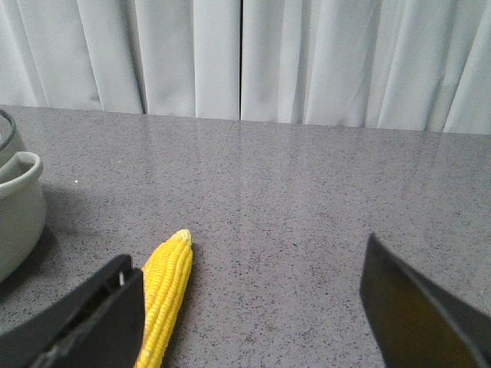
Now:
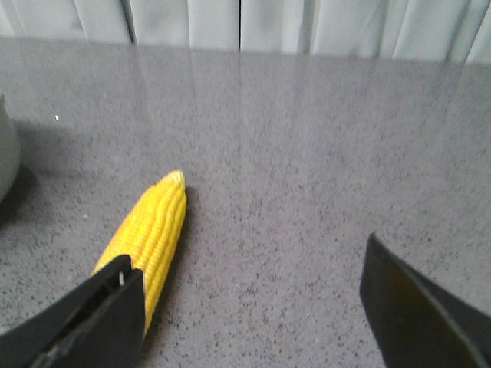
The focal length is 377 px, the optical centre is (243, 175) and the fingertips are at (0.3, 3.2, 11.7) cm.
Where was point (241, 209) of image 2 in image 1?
[241, 264]
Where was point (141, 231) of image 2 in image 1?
[154, 282]
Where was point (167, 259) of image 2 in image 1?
[176, 308]
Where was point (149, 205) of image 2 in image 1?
[160, 258]
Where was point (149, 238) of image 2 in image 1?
[161, 287]
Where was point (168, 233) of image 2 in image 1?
[177, 284]
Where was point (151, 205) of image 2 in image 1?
[162, 258]
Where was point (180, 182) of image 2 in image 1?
[187, 238]
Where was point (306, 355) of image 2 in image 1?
out of view
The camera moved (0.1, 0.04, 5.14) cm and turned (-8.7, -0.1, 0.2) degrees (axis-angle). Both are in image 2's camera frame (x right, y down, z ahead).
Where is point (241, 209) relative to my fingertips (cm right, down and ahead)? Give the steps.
In image 1: (241, 264)
Lens distortion: small
Without the rotation = (241, 264) rotated by (8.7, 0.1, -0.2) degrees = (242, 205)
Shift in y = 205 − 209 = -4 px, too small to triangulate
Depth by eye ≈ 36.8 cm
Right of the camera = (x − centre x) × depth / focal length = (241 − 243) × 36.8 / 377 = -0.2 cm
Down from the camera = (y − centre y) × depth / focal length = (209 − 175) × 36.8 / 377 = 3.3 cm
From the fingertips = (right, down, depth) − fingertips = (-0.2, 3.3, 36.8) − (0.3, 3.2, 11.7) = (-0.5, 0.1, 25.1) cm
Between the fingers? no
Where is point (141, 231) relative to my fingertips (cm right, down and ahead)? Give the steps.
In image 1: (154, 282)
Lens distortion: small
Without the rotation = (154, 282) rotated by (8.7, 0.1, -0.2) degrees = (158, 223)
Shift in x = 158 − 141 = 17 px
Pixels from centre = 158 − 243 = -85 px
Depth = (focal length × move right − pixels from centre × move ahead) / shift = (377 × 0.1 − (-85) × 5.14) / 17 = (37.7 − (-436.9)) / 17 = 474.6 / 17 = 27.9 cm
Right of the camera = (x − centre x) × depth / focal length = (141 − 243) × 27.9 / 377 = -7.5 cm
Down from the camera = (y − centre y) × depth / focal length = (231 − 175) × 27.9 / 377 = 4.1 cm
From the fingertips = (right, down, depth) − fingertips = (-7.5, 4.1, 27.9) − (0.3, 3.2, 11.7) = (-7.8, 0.9, 16.2) cm
Between the fingers? no
